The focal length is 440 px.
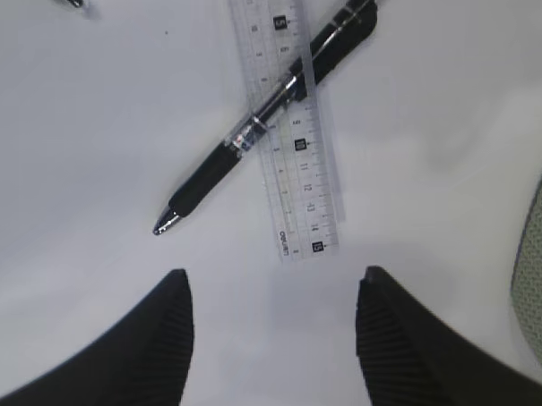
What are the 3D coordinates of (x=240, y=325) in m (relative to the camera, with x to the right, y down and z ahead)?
(-0.017, 0.067, 0.245)

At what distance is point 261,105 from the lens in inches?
7.48

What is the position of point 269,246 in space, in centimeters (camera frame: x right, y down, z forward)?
(-0.1, 2.2, 22.7)

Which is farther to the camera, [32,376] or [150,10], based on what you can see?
[32,376]

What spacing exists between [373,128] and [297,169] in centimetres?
4.2

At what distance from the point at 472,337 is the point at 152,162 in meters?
0.221

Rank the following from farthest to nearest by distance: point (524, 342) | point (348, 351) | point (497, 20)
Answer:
point (524, 342), point (348, 351), point (497, 20)

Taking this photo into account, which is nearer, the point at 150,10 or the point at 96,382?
the point at 96,382

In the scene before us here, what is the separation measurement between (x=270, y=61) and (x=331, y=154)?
0.176 feet

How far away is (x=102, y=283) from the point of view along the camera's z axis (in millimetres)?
220

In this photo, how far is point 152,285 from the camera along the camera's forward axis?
225 mm

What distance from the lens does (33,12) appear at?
16.6 centimetres

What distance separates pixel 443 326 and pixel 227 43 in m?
0.141

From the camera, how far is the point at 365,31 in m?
0.182

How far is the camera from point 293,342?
256 millimetres

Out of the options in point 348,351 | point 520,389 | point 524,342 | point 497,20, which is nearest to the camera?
point 520,389

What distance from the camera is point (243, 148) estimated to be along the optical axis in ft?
0.637

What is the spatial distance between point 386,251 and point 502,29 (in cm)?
12.2

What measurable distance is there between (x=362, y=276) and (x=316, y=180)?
7.2cm

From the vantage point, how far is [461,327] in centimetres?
27.3

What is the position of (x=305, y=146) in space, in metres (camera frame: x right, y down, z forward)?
(0.016, -0.026, 0.198)

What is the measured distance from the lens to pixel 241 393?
0.871ft
